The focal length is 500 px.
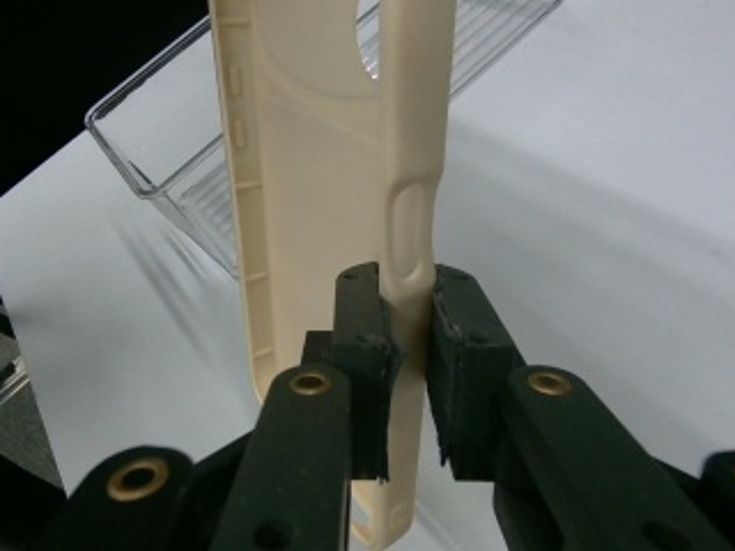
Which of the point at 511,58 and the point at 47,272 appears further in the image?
the point at 47,272

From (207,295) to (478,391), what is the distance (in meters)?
0.215

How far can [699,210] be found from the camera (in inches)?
7.75

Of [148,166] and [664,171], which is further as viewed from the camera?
[148,166]

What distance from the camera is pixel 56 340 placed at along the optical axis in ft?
0.922

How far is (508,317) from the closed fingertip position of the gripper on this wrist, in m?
0.100

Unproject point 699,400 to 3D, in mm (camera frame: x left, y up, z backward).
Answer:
(-108, -41, -163)

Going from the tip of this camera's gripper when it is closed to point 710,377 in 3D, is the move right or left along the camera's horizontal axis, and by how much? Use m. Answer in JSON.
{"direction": "right", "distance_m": 0.106}

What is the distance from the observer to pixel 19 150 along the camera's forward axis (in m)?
0.548

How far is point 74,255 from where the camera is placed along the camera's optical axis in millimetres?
316

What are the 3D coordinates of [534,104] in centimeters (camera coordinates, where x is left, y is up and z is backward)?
(-8.4, 8.7, -25.4)

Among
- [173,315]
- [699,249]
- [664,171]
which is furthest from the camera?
[173,315]

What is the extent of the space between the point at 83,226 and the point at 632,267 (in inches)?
12.77

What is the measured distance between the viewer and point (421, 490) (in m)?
0.177

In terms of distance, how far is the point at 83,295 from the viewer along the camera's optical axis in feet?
0.965

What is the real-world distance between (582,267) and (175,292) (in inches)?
7.97

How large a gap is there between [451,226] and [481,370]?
0.169 meters

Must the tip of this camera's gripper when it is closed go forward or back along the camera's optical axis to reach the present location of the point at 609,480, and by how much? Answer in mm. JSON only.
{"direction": "back", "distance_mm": 65}

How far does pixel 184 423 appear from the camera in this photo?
0.735ft

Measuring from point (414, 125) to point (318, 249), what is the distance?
0.055m

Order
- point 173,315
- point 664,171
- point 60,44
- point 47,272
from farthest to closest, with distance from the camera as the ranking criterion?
point 60,44, point 47,272, point 173,315, point 664,171

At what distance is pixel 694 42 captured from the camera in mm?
241

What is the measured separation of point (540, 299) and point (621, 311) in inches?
1.13

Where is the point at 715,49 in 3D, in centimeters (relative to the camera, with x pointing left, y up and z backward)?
(-16.3, 10.6, -23.5)

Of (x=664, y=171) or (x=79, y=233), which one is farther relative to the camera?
(x=79, y=233)

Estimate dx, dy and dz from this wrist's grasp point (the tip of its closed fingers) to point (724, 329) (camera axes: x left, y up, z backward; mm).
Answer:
(-115, -12, -59)

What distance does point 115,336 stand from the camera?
0.267 metres
